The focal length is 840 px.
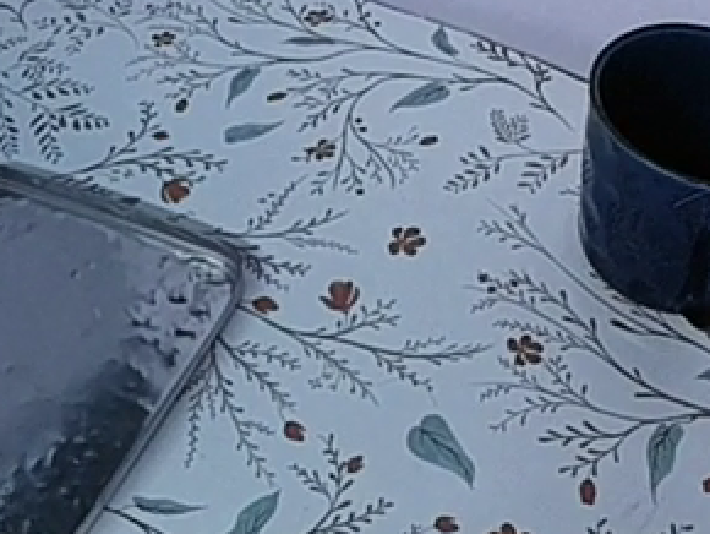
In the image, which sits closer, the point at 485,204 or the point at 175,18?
the point at 485,204

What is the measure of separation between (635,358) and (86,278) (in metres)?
0.242

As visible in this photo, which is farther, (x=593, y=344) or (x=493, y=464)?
(x=593, y=344)

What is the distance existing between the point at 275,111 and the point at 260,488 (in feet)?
0.672

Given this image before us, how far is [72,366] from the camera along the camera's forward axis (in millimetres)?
340

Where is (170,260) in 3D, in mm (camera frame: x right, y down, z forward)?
(-83, -3, 371)

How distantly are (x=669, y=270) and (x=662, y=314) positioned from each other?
0.033m

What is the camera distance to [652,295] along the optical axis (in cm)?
32.6

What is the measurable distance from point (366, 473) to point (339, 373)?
0.147 ft

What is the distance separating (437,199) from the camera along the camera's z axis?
381 millimetres

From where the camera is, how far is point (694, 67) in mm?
317

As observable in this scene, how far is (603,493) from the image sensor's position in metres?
0.292

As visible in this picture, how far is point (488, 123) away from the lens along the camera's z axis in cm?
40.7

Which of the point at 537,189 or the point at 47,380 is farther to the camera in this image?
the point at 537,189

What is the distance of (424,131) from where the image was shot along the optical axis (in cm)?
40.8

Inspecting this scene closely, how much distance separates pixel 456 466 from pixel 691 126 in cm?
17.1

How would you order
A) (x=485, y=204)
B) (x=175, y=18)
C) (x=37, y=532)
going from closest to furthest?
1. (x=37, y=532)
2. (x=485, y=204)
3. (x=175, y=18)

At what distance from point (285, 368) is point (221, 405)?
0.030 m

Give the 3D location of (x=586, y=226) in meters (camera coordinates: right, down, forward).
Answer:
(0.097, -0.017, 0.340)

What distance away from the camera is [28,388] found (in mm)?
335

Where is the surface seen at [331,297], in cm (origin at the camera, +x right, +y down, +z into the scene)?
(-1.0, 1.3, 35.3)

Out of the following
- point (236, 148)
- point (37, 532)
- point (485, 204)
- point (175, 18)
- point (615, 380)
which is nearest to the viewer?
point (37, 532)

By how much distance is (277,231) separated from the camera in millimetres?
378
